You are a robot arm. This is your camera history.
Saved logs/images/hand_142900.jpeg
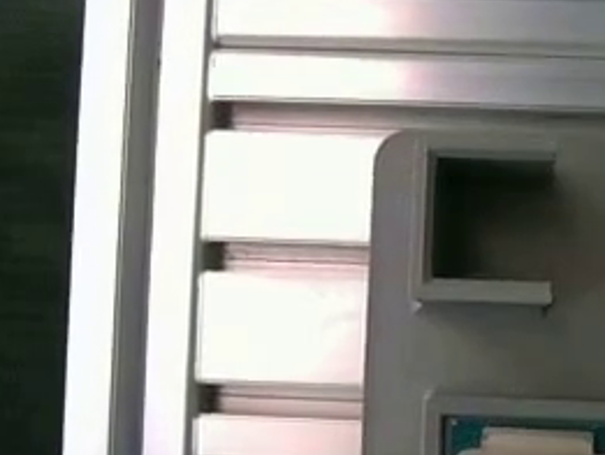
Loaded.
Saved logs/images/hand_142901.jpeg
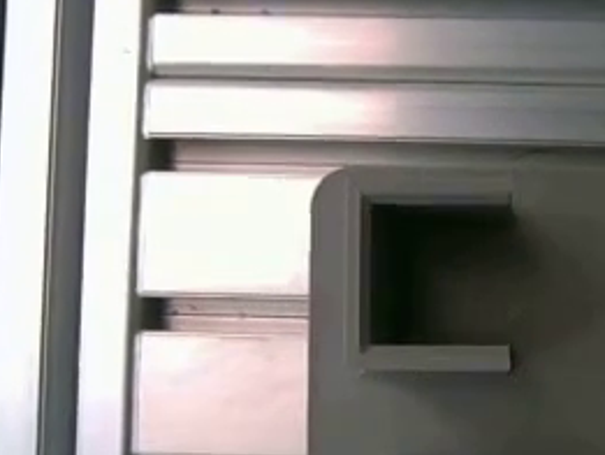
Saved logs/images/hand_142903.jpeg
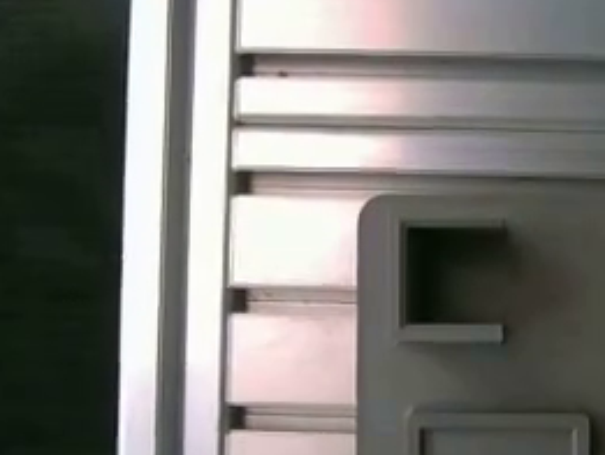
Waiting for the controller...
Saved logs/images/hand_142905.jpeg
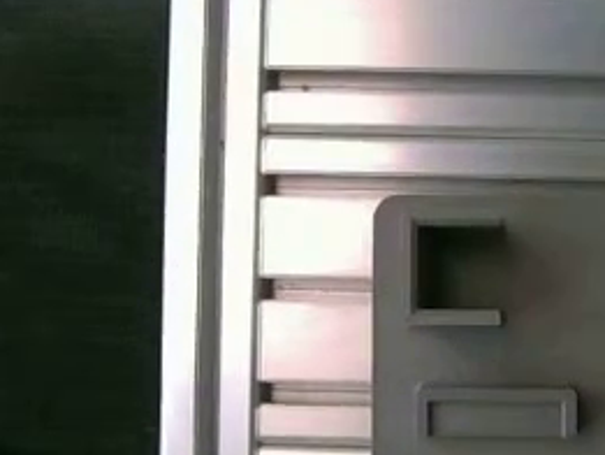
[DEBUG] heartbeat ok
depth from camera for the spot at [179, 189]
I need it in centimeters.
36.7 centimetres
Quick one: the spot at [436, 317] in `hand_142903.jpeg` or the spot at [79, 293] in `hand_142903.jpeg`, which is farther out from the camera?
the spot at [79, 293] in `hand_142903.jpeg`
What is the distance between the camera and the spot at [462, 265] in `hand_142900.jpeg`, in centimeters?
24.5 centimetres
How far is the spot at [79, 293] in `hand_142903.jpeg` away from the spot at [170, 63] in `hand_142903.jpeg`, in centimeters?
92.5 centimetres
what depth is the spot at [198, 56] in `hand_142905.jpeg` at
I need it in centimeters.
36.8 centimetres
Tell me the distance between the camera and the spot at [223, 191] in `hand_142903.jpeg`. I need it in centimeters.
32.2 centimetres
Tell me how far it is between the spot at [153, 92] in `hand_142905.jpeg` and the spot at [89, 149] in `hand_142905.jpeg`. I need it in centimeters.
11.4 centimetres
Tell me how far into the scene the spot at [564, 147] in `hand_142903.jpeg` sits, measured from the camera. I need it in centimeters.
30.2 centimetres
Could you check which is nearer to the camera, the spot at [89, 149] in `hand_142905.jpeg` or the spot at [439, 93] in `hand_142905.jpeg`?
the spot at [439, 93] in `hand_142905.jpeg`
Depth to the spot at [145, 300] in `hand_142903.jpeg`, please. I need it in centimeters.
32.4 centimetres
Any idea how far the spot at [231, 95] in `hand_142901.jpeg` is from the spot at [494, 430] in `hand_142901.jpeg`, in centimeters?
10.6 centimetres
